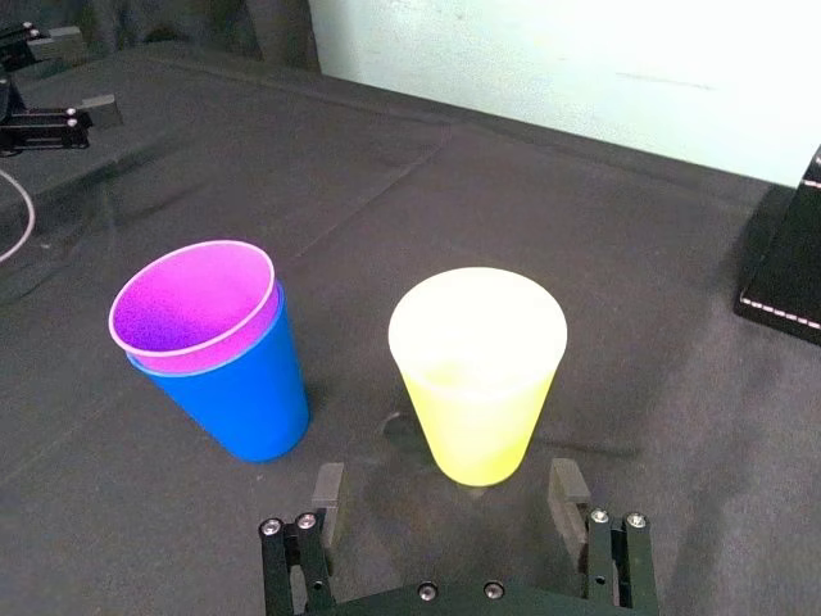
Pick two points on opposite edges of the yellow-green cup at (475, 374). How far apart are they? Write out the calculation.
Real size ≈ 5.8 cm
Edge pixels: (412, 400), (566, 338)
Size in the image = √((566 - 412)² + (400 - 338)²) = 166 px
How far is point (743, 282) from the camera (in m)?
0.300
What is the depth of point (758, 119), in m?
0.572
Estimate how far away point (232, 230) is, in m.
0.388
